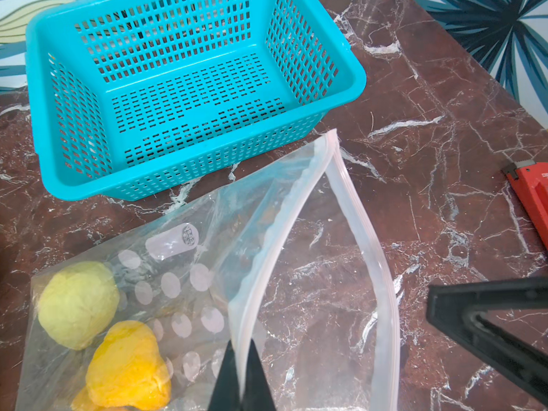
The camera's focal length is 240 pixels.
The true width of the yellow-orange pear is 7.4 cm.
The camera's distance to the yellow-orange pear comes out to 23.0 cm.
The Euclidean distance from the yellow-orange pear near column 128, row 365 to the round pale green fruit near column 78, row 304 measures 7.8 cm.
